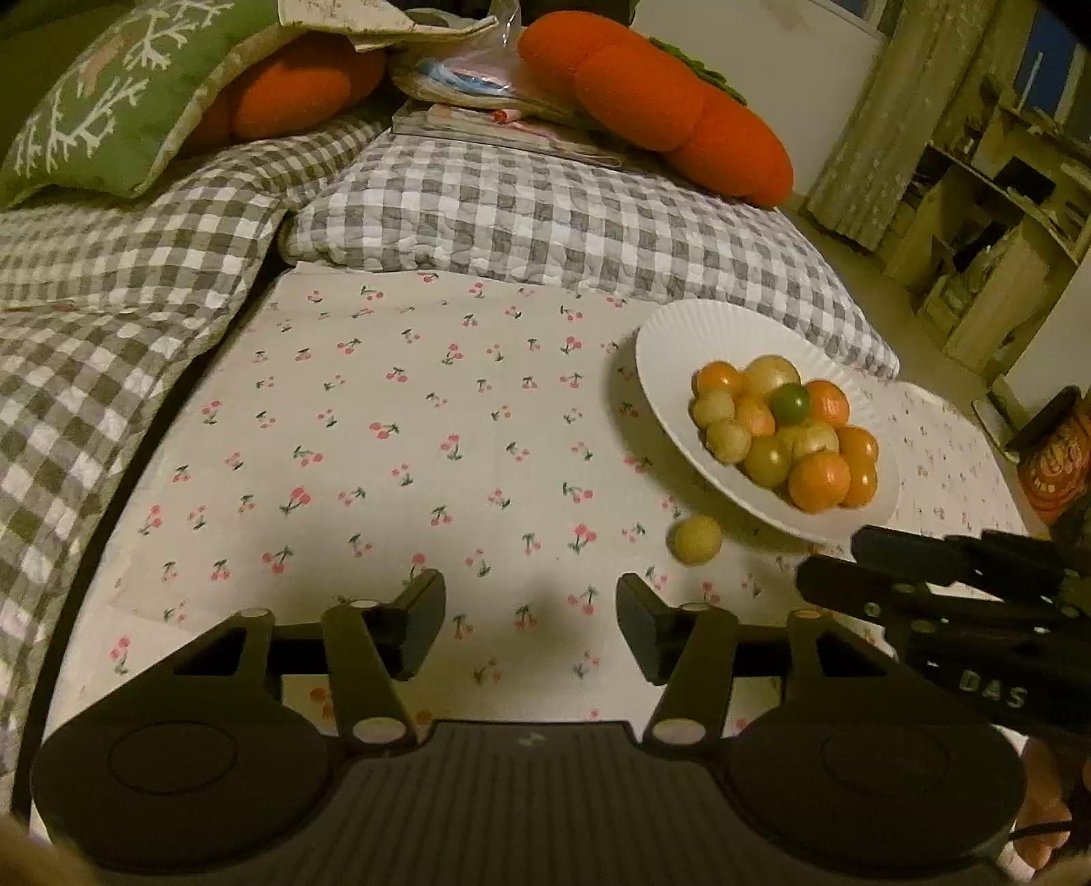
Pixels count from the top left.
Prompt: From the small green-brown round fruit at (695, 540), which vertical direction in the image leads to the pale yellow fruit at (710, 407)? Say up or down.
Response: Up

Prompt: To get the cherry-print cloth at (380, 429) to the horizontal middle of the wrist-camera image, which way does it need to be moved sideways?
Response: Right

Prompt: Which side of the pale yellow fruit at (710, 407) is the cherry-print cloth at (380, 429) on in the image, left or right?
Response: Left

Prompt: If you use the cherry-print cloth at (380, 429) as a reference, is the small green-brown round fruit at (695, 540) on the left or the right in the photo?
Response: Right

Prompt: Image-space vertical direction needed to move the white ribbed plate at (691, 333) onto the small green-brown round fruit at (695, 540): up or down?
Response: Down

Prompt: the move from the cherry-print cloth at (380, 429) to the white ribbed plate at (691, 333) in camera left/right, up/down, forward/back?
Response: Right by 20.4 cm; up by 7.5 cm; forward by 6.0 cm

